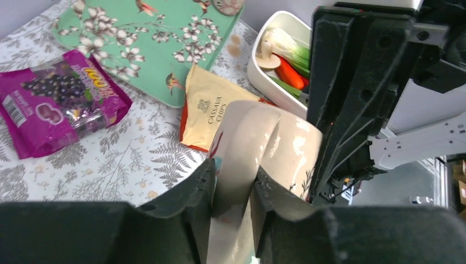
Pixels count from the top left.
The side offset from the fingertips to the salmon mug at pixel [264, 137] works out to 1.8 cm to the right.
